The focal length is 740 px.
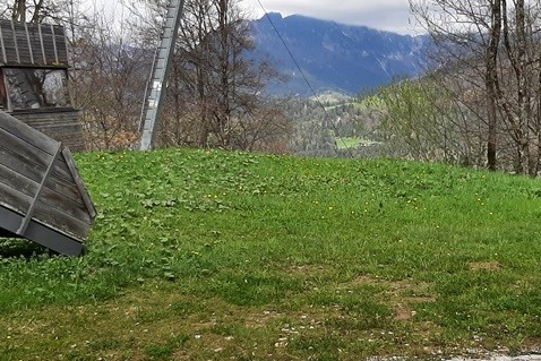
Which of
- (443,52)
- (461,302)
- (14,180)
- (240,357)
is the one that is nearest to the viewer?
(240,357)

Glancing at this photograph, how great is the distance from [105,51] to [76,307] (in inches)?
1413

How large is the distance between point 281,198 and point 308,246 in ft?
14.9

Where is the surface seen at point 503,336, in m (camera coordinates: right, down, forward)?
(2.22, 1.49, 7.02)

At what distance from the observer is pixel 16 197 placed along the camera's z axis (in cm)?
945

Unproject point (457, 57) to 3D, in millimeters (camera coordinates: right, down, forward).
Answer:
(6613, -4352, 25628)

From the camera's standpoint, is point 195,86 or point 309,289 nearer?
point 309,289

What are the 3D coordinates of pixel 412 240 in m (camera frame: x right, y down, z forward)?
(2.23, 0.94, 11.58)

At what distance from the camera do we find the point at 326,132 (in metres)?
42.5

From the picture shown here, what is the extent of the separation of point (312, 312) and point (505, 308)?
2053mm

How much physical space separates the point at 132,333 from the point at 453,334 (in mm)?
3082

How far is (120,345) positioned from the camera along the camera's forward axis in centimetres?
705

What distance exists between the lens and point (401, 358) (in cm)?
657

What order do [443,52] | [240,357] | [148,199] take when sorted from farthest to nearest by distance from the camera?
1. [443,52]
2. [148,199]
3. [240,357]

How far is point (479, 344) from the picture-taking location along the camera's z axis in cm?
686

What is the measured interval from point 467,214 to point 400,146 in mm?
25997

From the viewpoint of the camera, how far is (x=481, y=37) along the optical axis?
25.2 meters

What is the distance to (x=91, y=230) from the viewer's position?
450 inches

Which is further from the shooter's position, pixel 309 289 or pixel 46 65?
pixel 46 65

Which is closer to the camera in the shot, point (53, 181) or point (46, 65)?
point (53, 181)

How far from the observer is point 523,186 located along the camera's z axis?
17.8 meters

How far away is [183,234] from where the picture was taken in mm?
11918

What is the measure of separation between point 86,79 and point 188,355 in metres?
36.0
